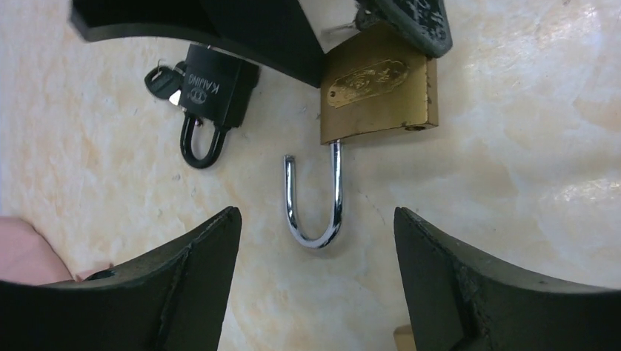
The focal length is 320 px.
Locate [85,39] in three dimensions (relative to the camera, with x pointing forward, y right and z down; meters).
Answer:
(0.127, -0.089, -0.054)

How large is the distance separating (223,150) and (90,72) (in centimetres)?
23.0

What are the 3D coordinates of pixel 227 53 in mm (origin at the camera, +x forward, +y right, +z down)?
(215, -56, -82)

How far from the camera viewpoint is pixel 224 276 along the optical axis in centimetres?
12.4

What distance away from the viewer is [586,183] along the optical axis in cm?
13.6

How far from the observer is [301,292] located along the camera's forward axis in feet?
0.677

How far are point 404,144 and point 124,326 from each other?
0.153m

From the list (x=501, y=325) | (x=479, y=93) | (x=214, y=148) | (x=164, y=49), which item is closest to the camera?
(x=501, y=325)

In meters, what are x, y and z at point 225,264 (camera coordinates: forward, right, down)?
(0.125, -0.033, 0.035)

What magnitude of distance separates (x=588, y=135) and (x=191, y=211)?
25.8 centimetres

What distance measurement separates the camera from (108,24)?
0.123 m

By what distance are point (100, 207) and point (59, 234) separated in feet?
0.311

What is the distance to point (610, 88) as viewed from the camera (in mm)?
134

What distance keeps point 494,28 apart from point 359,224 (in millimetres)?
124

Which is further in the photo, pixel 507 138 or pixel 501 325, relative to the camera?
pixel 507 138

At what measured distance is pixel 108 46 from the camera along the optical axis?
1.125ft

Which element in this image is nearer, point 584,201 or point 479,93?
point 584,201

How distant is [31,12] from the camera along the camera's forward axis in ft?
1.477

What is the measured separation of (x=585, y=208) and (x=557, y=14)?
0.090 m

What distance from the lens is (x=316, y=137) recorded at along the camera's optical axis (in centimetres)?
20.6

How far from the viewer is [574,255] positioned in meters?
0.137

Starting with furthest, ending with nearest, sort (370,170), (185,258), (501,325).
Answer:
(370,170) > (185,258) > (501,325)

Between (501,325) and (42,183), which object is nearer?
(501,325)
